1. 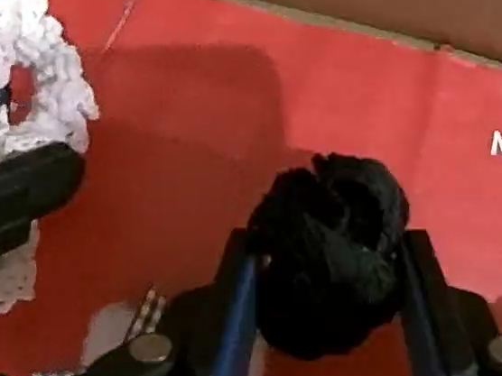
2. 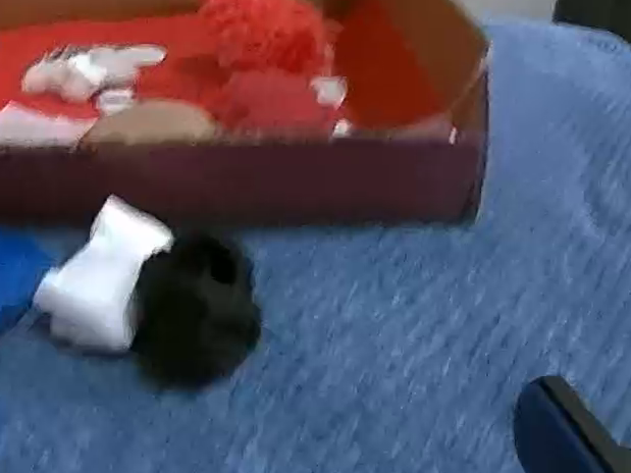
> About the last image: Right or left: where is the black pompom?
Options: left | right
left
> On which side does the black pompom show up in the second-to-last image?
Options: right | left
right
